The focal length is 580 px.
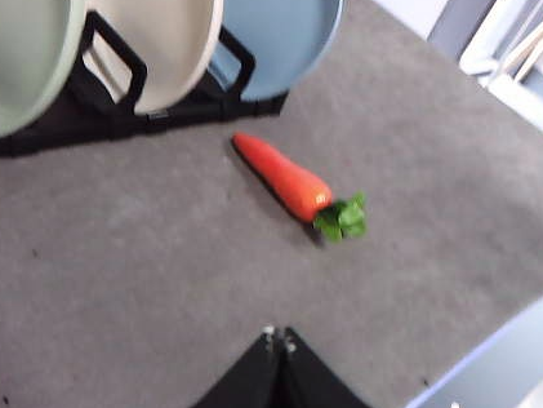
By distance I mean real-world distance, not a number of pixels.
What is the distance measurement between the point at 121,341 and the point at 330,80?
1.774 feet

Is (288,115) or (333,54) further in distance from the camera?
(333,54)

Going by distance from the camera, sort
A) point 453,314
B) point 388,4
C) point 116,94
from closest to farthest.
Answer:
point 453,314 → point 116,94 → point 388,4

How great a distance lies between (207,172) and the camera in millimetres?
591

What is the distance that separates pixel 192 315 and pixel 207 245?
0.078 meters

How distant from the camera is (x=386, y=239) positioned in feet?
2.016

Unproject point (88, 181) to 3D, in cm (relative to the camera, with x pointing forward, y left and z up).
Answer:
(52.3, 16.2, 2.0)

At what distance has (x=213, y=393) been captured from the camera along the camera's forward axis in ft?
0.321

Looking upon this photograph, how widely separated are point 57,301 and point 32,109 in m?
0.147

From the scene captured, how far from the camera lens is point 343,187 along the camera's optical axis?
2.155 ft

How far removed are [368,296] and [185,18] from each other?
1.021 ft

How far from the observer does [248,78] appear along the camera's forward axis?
25.79 inches

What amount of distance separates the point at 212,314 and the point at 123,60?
26.8cm

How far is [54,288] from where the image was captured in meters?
0.431

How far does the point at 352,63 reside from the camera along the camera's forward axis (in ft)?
2.989

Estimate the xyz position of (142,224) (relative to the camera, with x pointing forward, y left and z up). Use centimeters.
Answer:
(50.7, 11.1, -1.7)

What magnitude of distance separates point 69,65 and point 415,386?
0.372m

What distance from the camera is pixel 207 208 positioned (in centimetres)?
54.9

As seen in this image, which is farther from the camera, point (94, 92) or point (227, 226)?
point (94, 92)

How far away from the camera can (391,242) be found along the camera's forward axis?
2.015 ft

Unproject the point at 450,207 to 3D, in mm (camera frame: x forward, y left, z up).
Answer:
(705, -216, -4)

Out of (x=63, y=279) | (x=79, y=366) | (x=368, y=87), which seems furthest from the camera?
(x=368, y=87)

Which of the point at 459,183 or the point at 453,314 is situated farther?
the point at 459,183
